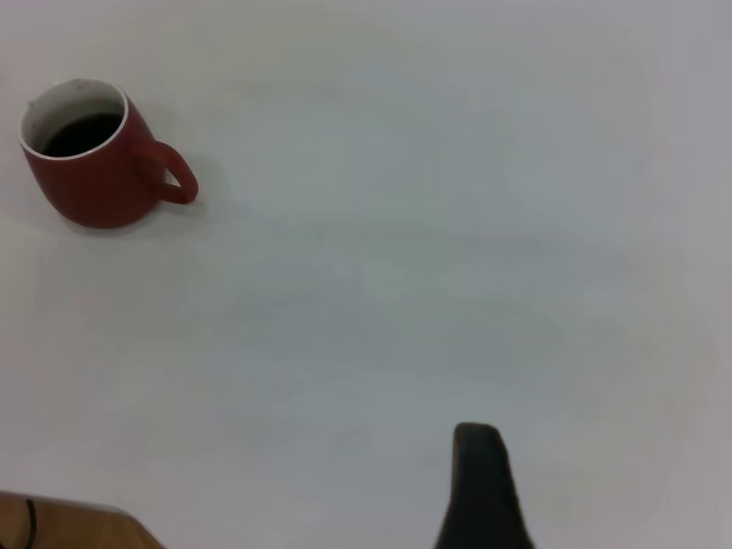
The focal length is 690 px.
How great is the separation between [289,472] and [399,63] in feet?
1.333

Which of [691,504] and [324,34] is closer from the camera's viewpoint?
[691,504]

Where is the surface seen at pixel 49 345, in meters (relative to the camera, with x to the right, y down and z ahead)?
(-0.232, 0.049, 0.524)

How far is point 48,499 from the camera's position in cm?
46.8

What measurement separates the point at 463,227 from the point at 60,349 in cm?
33.0

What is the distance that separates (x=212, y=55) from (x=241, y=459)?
402 millimetres

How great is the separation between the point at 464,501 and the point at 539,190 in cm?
53.3

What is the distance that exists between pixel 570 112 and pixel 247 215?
0.311m

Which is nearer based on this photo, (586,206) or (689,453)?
(689,453)

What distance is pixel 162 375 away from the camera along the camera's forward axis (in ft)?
1.681

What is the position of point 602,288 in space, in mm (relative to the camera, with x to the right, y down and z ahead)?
(191, 7, 551)

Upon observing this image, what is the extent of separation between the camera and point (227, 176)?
60.6 cm

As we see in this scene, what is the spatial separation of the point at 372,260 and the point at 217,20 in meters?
0.323

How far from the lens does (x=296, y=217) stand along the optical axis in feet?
1.918

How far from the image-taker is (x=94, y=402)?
0.502 meters

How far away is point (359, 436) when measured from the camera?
490 mm

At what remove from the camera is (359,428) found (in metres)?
0.493

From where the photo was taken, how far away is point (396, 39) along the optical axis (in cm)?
69.4

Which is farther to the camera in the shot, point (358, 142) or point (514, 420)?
point (358, 142)

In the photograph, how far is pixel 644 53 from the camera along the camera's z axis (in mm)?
686

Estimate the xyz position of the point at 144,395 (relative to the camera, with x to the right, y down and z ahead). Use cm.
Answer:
(-15.5, 8.3, 50.5)

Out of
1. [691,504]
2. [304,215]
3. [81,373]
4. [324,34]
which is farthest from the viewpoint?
[324,34]

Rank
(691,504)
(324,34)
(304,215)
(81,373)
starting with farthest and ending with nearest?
(324,34) → (304,215) → (81,373) → (691,504)
